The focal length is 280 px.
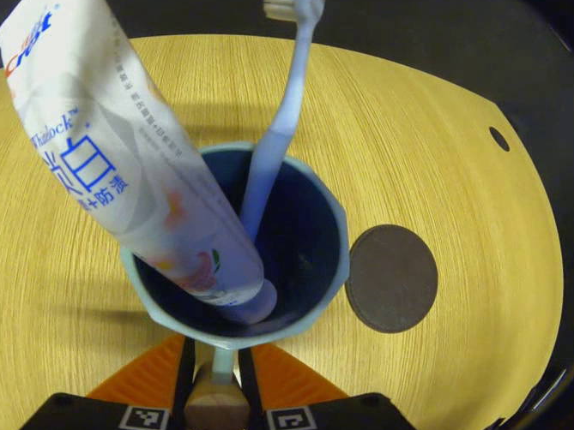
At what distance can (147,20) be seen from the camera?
244mm

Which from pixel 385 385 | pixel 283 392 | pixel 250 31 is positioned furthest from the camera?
pixel 250 31

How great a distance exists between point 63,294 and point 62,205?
3.69 inches

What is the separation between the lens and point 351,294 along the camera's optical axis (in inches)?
8.76

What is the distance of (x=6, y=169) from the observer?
0.18 m

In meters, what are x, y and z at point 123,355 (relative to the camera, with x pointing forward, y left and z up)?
(0.157, 0.118, -0.126)

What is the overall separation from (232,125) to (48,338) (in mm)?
290

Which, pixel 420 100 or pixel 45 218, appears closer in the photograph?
pixel 45 218

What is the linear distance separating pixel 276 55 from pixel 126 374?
412mm

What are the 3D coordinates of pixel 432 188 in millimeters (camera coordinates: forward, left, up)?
(296, -177, 35)

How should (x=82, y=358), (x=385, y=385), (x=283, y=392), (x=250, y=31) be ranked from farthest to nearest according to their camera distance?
(x=250, y=31) > (x=385, y=385) > (x=82, y=358) > (x=283, y=392)

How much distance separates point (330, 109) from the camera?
1.009 ft

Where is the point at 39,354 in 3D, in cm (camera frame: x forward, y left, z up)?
(13.1, 20.0, -14.1)

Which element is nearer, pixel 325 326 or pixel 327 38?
pixel 325 326

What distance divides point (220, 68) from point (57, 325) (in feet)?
1.18

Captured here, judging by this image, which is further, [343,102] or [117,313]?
[343,102]

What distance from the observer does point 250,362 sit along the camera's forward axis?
106 mm

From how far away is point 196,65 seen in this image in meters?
0.28

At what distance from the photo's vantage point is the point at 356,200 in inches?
10.37

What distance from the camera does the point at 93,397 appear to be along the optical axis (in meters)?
0.06

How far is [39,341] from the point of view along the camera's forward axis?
136 mm

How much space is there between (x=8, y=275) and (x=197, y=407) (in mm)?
234

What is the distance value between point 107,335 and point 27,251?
11.8cm
